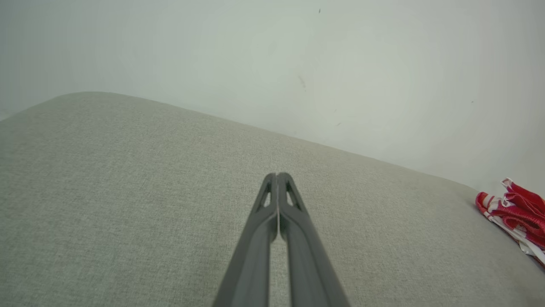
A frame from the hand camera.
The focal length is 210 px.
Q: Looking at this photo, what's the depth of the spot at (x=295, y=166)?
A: 32.8 cm
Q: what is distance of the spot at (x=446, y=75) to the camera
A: 60.3 cm
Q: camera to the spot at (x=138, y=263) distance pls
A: 15.4 cm
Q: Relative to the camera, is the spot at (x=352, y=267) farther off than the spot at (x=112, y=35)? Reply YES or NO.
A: NO
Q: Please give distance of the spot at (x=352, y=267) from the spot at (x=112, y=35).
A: 69.4 cm
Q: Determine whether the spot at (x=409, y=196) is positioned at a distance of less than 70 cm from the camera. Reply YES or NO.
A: YES
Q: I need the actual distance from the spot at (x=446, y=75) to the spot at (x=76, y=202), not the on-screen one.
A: 86.6 cm
